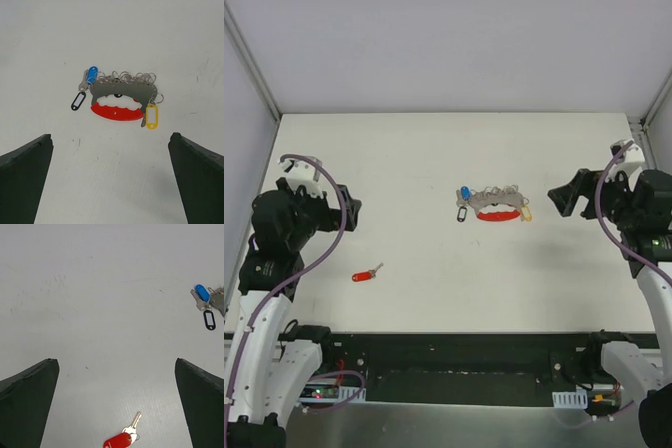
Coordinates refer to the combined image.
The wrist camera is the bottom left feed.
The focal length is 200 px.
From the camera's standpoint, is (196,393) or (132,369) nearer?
(196,393)

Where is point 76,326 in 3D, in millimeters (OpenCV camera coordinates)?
(-71, -19, 414)

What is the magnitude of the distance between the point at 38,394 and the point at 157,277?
0.422 meters

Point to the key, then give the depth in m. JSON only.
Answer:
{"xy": [124, 438], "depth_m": 0.336}

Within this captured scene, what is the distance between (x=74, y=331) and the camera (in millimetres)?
410

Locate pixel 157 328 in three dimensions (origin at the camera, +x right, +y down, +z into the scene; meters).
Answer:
(0.096, -0.015, 0.423)

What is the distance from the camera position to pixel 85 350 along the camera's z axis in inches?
15.59

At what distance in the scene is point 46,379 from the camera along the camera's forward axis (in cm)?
12.9

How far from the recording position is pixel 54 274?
0.459 meters

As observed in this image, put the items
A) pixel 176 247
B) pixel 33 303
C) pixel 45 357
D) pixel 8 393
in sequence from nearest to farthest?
pixel 8 393, pixel 45 357, pixel 33 303, pixel 176 247

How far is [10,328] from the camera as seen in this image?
40.3 centimetres

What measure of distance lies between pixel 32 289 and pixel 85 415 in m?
0.284

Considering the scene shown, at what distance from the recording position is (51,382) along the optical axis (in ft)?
0.455

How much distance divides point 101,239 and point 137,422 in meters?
0.428

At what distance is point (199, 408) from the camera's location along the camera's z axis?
10.3 centimetres

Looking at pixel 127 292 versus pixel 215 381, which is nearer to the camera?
pixel 215 381

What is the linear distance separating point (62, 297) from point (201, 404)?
0.387 meters

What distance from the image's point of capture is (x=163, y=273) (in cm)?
47.9
